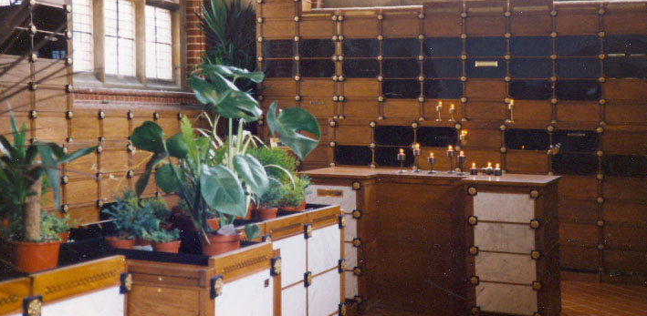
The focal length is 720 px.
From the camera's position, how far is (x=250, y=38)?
8396 millimetres

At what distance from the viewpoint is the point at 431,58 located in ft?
24.3

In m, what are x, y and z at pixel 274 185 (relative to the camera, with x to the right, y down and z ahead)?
(-0.26, 0.15, 3.84)

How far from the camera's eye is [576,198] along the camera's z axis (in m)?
6.87

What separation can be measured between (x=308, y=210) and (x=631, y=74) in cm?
414

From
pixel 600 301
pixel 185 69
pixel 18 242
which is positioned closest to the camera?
pixel 18 242

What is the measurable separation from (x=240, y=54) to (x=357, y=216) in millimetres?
3530

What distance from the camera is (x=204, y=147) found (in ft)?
9.99

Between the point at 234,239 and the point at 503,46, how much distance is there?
489 centimetres

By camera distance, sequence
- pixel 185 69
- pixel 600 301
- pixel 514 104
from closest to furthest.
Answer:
pixel 600 301, pixel 514 104, pixel 185 69

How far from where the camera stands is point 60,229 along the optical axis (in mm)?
2533

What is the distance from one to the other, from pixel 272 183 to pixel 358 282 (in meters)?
1.85

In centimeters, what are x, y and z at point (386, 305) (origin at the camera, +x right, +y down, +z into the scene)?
(49, 116, 562)

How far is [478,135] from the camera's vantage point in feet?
23.8

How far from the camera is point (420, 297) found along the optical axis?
217 inches

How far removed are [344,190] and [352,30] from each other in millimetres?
2784

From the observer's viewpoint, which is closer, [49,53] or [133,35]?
[49,53]

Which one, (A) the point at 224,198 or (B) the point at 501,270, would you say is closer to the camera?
(A) the point at 224,198

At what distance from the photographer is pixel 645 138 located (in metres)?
6.69

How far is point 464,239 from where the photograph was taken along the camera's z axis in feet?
17.5

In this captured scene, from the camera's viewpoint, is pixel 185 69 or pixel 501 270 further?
pixel 185 69

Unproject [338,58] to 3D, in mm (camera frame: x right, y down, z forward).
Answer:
(156, -1069, 7699)

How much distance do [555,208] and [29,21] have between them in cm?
419
